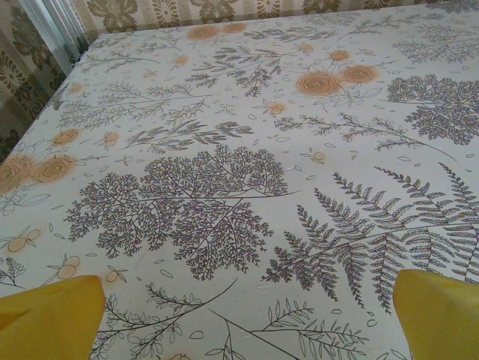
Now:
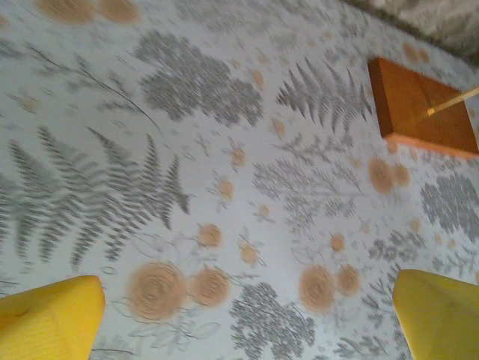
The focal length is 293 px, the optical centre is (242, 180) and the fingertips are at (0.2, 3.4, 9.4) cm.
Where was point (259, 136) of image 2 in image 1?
out of view
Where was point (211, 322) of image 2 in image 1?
out of view
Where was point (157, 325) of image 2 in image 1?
out of view
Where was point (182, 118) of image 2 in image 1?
[469, 140]
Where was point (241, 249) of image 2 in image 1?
out of view
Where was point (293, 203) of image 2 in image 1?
out of view
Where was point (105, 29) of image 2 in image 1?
[355, 90]
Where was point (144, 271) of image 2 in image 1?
out of view
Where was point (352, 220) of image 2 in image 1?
out of view
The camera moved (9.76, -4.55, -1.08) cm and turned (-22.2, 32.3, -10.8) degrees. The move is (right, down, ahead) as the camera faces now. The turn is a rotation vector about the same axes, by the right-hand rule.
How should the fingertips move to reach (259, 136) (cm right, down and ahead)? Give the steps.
Match in image 1: out of view, so can't triangulate
Depth ~ 28.9 cm
Right of the camera = (x - centre x) * depth / focal length = (259 - 242) * 28.9 / 293 = 1.7 cm
Down from the camera = (y - centre y) * depth / focal length = (136 - 180) * 28.9 / 293 = -4.3 cm
Offset = (right, down, depth) - fingertips = (1.7, -4.3, 28.9) - (0.2, 3.4, 9.4) = (1.5, -7.7, 19.5) cm
Between the fingers? no
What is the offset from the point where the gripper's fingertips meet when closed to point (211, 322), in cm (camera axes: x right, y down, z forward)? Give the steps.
Match in image 1: out of view, so can't triangulate
Depth ~ 22.0 cm
Right of the camera = (x - centre x) * depth / focal length = (211 - 242) * 22.0 / 293 = -2.3 cm
Down from the camera = (y - centre y) * depth / focal length = (322 - 180) * 22.0 / 293 = 10.7 cm
Offset = (right, down, depth) - fingertips = (-2.3, 10.7, 22.0) - (0.2, 3.4, 9.4) = (-2.5, 7.3, 12.6) cm
Between the fingers? no
